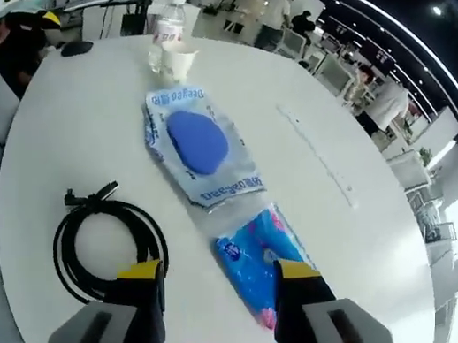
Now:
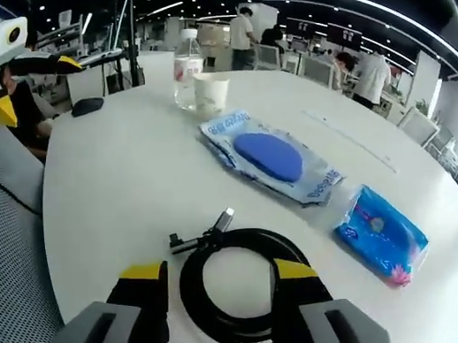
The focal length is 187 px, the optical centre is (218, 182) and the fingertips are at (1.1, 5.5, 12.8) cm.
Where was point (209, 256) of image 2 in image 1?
[86, 216]
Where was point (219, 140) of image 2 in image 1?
[155, 111]
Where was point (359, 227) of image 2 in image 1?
[245, 249]
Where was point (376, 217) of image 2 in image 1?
[269, 247]
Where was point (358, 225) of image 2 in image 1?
[245, 247]
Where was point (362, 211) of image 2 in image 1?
[256, 235]
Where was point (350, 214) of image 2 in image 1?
[237, 230]
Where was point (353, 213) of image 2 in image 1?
[240, 230]
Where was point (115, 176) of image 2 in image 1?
[62, 125]
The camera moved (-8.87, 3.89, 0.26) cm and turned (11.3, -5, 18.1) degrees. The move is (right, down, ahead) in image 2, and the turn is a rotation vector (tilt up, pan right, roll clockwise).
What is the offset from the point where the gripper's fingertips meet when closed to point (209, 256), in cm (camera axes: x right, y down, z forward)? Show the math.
Same point in image 1: (86, 216)
Lens distortion: too large to triangulate
Depth ≈ 14.4 cm
Right of the camera ≈ -0.8 cm
Down from the camera ≈ 6.1 cm
From the fingertips = (right, down, depth) − fingertips = (-0.8, 6.1, 14.4) − (1.1, 5.5, 12.8) = (-1.9, 0.6, 1.6) cm
Between the fingers? no
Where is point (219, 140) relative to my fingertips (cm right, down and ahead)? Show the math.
Same point in image 1: (155, 111)
Lens distortion: too large to triangulate
Depth ≈ 26.6 cm
Right of the camera = (x − centre x) × depth ÷ focal length = (219 − 218) × 26.6 ÷ 187 = 0.1 cm
Down from the camera = (y − centre y) × depth ÷ focal length = (140 − 182) × 26.6 ÷ 187 = -6.0 cm
From the fingertips = (right, down, depth) − fingertips = (0.1, -6.0, 26.6) − (1.1, 5.5, 12.8) = (-1.0, -11.5, 13.8) cm
Between the fingers? no
